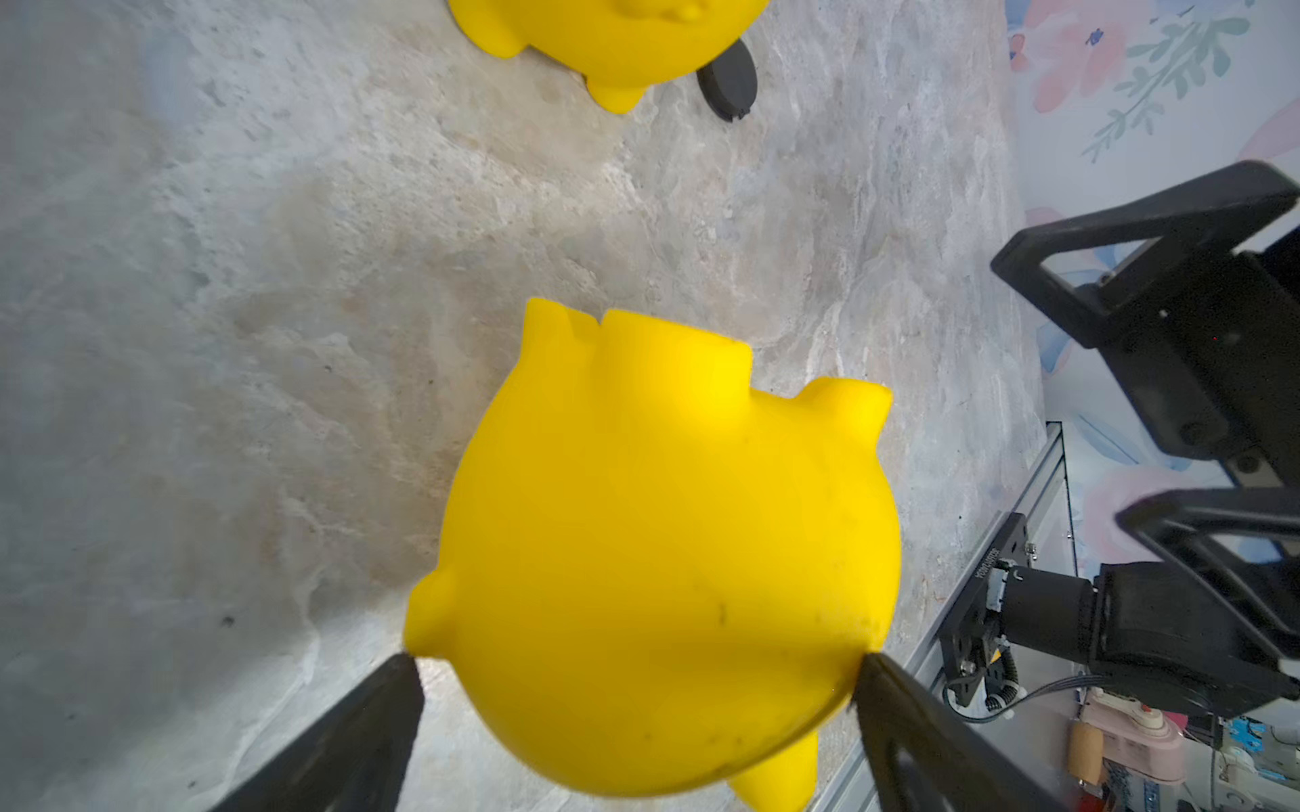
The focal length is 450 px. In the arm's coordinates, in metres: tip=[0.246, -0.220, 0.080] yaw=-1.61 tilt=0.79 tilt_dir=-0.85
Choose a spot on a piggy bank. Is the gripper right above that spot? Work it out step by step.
Piggy bank: at (652, 607)
Going straight down, the gripper lands at: (640, 671)
Gap right in the picture ≈ -0.013 m (measured parallel to the ground, though from here the point appears right of the landing spot)
Gap up in the picture ≈ 0.022 m
Picture right, in the arm's axes = (cos(yaw), sin(yaw)) = (cos(-1.61), sin(-1.61)) = (-0.039, -0.999)
Picture up, in the arm's axes = (-sin(yaw), cos(yaw)) = (0.999, -0.039)
Move = gap right × picture right + gap up × picture up = -0.013 × (-0.039, -0.999) + 0.022 × (0.999, -0.039) = (0.022, 0.012) m
Goal = tip + move = (0.246, -0.220) + (0.022, 0.012) = (0.268, -0.208) m
Distance to move = √(0.022² + 0.012²) = 0.025 m
Lined up (within 0.02 m)? 0.025 ≥ 0.02, so no
